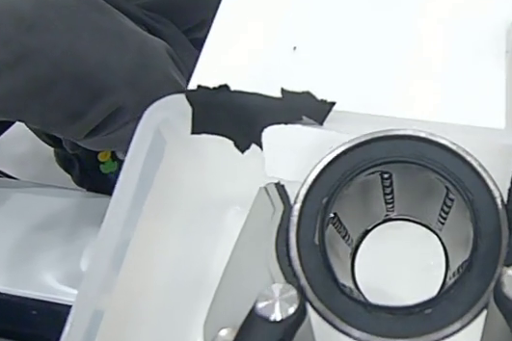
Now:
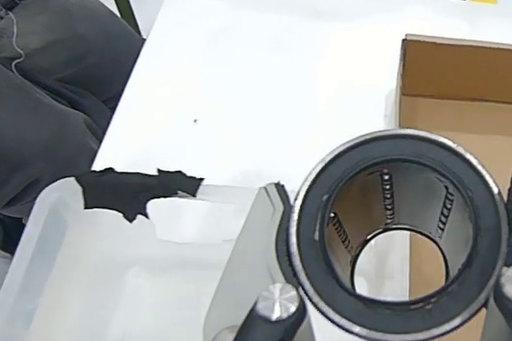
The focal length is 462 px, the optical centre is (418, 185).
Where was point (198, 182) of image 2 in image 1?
[328, 107]
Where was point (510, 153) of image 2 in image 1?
out of view
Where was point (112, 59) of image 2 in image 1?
out of view
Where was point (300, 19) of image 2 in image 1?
out of view
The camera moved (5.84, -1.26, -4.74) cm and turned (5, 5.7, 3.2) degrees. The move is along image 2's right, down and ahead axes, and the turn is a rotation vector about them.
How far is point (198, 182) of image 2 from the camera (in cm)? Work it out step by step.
Same point in image 1: (328, 107)
Lens distortion: small
Without the rotation = (328, 107) rotated by (-5, -5.7, -3.2) degrees = (277, 153)
Parallax in x = 277 - 198 = 79 px
Pixels from centre = 277 - 418 = -141 px
Depth = (focal length × move right - pixels from centre × move ahead) / parallax = (462 × 5.84 - (-141) × (-4.74)) / 79 = (2698.08 - 668.34) / 79 = 2029.74 / 79 = 25.7 cm
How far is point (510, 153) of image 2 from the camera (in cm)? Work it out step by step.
Same point in image 1: out of view, so can't triangulate
Estimated depth ≈ 41.6 cm
